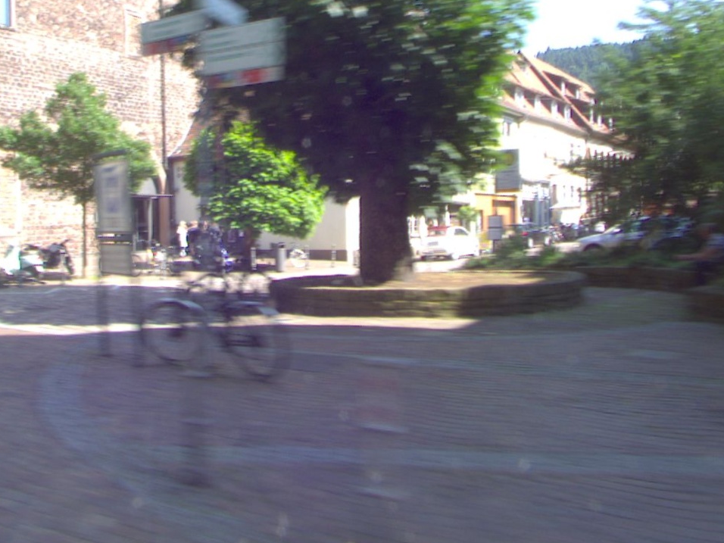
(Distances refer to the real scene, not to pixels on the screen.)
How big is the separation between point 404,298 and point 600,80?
34.2 feet

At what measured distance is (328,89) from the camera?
37.3 feet

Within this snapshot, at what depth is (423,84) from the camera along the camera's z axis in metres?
11.6

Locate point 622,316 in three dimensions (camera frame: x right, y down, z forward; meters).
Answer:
(3.63, 0.60, 11.28)

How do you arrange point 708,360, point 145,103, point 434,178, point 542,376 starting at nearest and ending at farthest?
point 542,376 < point 708,360 < point 434,178 < point 145,103

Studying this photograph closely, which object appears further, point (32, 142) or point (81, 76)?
point (81, 76)

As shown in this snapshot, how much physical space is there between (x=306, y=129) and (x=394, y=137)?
1476mm

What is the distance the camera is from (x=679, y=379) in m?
7.01

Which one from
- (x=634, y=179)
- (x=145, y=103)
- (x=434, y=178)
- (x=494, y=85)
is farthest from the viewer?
(x=145, y=103)

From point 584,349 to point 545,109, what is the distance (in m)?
54.4

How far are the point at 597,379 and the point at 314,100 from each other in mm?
6426

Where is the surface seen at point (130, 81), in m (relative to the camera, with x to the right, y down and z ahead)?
(-11.34, -8.97, 34.99)

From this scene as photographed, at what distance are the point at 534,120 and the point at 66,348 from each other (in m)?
48.7

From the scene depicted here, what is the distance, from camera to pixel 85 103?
69.7 feet

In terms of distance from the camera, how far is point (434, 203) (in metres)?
12.8

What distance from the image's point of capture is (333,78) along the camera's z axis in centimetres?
1161

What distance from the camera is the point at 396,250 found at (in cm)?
1337

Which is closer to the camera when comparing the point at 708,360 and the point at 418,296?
the point at 708,360

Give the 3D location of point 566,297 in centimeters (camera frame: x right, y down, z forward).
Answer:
(310, 37, 1215)

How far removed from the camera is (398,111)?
1133 centimetres

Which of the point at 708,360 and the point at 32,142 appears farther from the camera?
the point at 32,142

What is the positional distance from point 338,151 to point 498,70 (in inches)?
109

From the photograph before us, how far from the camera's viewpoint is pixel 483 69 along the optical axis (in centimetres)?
1214
